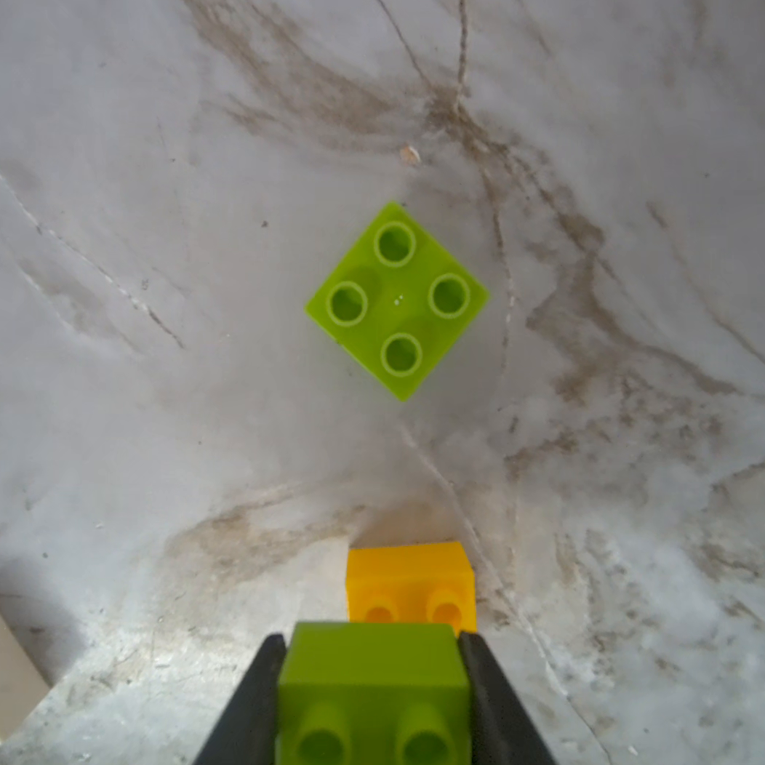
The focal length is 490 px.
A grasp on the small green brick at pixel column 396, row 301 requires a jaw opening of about 1.2 inches.
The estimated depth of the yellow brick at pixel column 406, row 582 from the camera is 4.6 inches.
